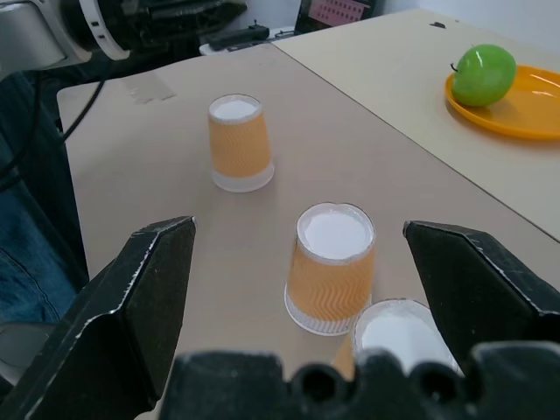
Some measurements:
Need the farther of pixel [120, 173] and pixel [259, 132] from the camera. pixel [120, 173]
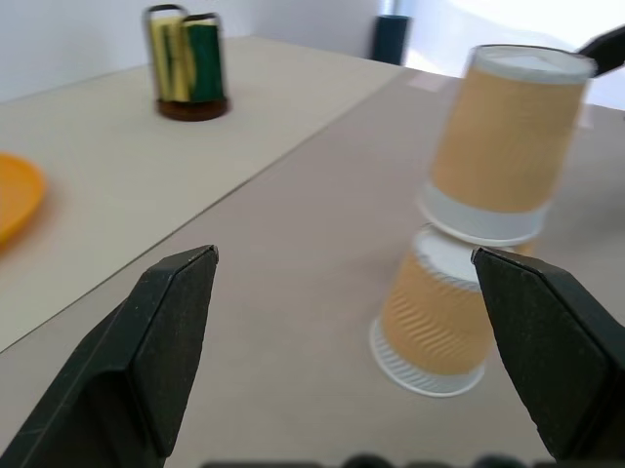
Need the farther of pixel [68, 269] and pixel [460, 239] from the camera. pixel [68, 269]
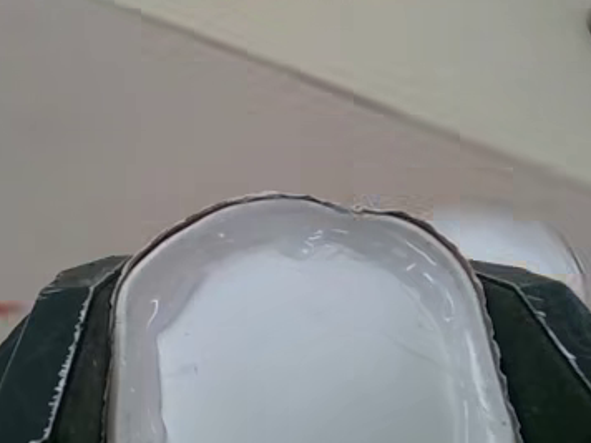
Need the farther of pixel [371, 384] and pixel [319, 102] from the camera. pixel [319, 102]
